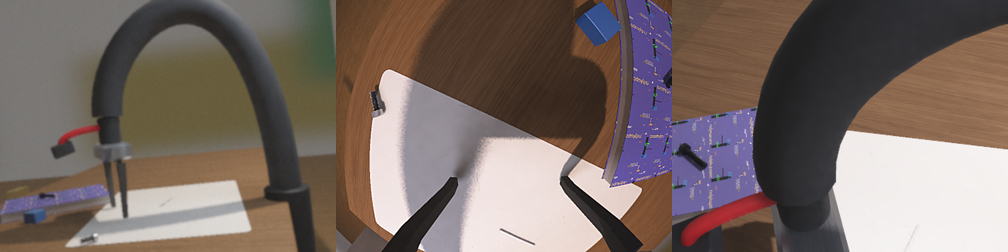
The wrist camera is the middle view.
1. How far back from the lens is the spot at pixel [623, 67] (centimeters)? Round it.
12 centimeters
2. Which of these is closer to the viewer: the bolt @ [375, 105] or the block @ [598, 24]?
the block
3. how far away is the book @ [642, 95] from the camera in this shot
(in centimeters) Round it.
11 centimeters
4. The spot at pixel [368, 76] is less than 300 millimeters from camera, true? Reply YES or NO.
YES
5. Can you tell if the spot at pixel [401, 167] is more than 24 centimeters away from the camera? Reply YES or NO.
NO
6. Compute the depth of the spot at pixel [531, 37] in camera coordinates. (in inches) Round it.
5 inches
